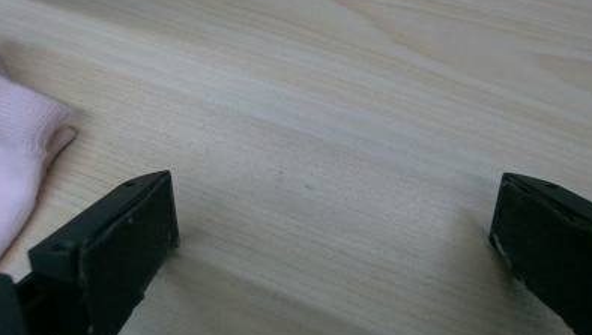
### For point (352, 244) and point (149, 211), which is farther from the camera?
Point (352, 244).

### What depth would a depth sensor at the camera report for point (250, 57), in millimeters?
Roughly 130 millimeters.

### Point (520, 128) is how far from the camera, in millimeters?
Roughly 112 millimeters.

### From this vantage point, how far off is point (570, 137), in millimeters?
Roughly 110 millimeters.

